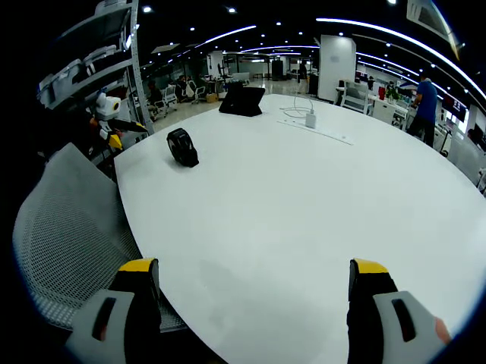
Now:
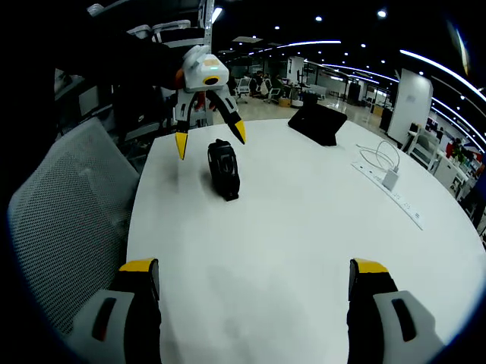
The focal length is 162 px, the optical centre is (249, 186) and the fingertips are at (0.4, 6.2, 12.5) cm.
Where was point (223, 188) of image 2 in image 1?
[187, 159]
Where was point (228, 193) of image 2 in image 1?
[191, 162]
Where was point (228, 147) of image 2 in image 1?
[181, 130]
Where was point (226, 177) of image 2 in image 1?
[186, 151]
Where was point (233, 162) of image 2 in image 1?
[189, 139]
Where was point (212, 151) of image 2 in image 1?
[171, 136]
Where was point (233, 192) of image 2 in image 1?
[194, 160]
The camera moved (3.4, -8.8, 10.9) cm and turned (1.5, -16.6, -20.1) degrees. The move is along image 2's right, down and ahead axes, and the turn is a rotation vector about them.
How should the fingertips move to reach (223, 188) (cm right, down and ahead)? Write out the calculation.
In image 1: (187, 159)
Lens distortion: too large to triangulate
Depth ≈ 28.5 cm
Right of the camera = (x - centre x) * depth / focal length = (223 - 249) * 28.5 / 162 = -4.6 cm
Down from the camera = (y - centre y) * depth / focal length = (188 - 186) * 28.5 / 162 = 0.4 cm
From the fingertips = (right, down, depth) - fingertips = (-4.6, 0.4, 28.5) - (0.4, 6.2, 12.5) = (-5.0, -5.8, 16.0) cm
Would closing now pinch that exact spot? no
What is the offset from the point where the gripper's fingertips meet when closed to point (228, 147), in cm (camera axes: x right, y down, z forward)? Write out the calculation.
In image 1: (181, 130)
Lens distortion: too large to triangulate
Depth ≈ 27.7 cm
Right of the camera ≈ -3.7 cm
Down from the camera ≈ -6.8 cm
From the fingertips = (right, down, depth) - fingertips = (-3.7, -6.8, 27.7) - (0.4, 6.2, 12.5) = (-4.1, -13.0, 15.2) cm
Would closing now pinch that exact spot? no
